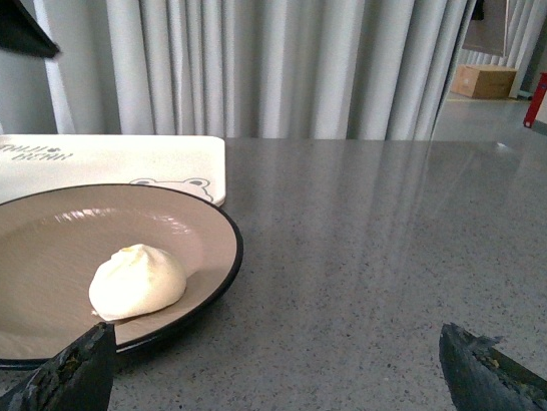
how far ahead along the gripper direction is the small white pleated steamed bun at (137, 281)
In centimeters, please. About 11.4 centimeters.
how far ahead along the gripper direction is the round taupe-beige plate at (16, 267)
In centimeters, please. About 17.8 centimeters.
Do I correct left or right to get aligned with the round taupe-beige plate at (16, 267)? Left.
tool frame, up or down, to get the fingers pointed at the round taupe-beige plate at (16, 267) Down.
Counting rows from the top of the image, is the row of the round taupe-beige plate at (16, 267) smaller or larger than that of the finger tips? Smaller.
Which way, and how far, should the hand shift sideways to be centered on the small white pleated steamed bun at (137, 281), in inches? Left 2.6 inches.
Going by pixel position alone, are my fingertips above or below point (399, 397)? Above.
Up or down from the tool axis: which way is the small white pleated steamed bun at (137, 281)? Down.
